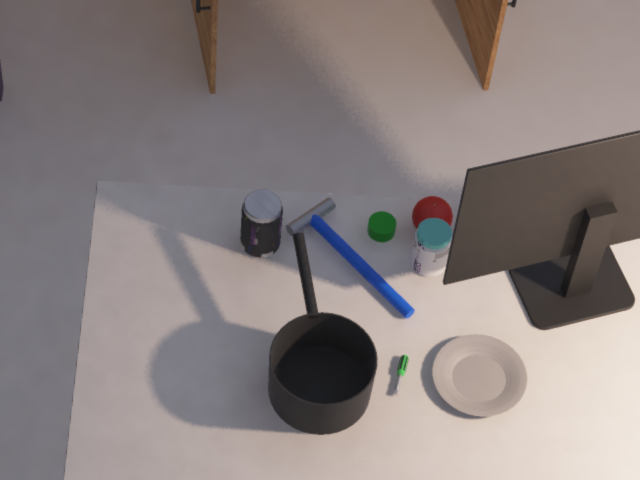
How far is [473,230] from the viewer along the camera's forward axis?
3.338 m

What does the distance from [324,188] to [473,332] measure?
1.177 metres

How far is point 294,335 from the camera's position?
11.330 ft

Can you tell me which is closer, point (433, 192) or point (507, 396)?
point (507, 396)

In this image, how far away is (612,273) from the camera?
11.960 feet

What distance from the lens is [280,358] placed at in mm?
3476

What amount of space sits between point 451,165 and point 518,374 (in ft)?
4.302

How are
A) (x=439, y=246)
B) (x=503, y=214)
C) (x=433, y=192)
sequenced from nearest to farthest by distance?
(x=503, y=214) → (x=439, y=246) → (x=433, y=192)

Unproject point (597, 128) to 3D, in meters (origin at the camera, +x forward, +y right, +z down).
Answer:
(4.827, 0.731, -0.294)

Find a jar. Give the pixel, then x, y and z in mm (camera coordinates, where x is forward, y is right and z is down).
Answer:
(431,247), at (3540, 215, 14)

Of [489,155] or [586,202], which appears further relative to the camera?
[489,155]

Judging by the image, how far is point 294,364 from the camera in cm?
348.3

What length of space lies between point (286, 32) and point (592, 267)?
1.657 metres

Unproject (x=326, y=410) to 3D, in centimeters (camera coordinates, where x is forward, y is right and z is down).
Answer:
(332.5, 1.2, 30.9)

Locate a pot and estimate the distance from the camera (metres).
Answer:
(320, 365), 3.485 metres

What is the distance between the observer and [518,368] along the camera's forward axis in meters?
3.499

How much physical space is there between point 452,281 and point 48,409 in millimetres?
1211

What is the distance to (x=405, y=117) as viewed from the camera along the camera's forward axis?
15.766 feet

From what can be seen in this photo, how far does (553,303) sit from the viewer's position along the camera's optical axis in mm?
3595
